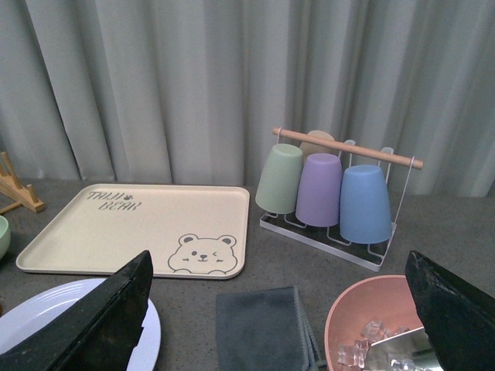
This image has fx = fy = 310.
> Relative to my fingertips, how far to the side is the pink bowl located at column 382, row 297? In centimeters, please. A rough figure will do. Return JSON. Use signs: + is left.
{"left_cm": -15}
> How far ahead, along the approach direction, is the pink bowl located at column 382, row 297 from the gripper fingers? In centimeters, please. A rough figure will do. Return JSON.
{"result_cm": 18}
